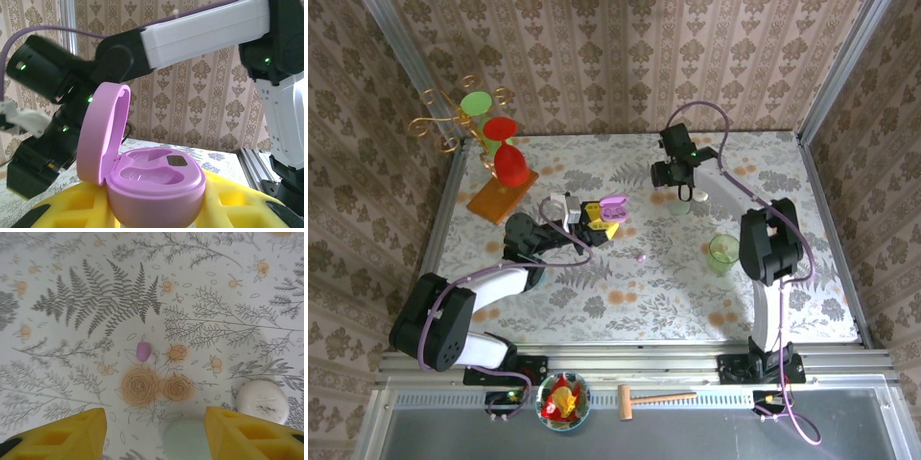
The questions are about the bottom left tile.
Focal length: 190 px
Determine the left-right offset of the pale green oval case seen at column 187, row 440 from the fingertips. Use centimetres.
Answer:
right 3.2 cm
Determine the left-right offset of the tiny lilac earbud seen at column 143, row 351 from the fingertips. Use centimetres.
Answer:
left 1.1 cm
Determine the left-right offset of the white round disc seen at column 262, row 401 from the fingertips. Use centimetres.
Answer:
right 10.6 cm
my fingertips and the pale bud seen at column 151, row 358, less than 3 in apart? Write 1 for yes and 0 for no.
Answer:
0
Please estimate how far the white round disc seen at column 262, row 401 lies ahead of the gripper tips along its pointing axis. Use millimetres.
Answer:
69 mm
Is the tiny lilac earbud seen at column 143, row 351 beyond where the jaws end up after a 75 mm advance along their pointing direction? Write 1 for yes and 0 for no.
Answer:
1
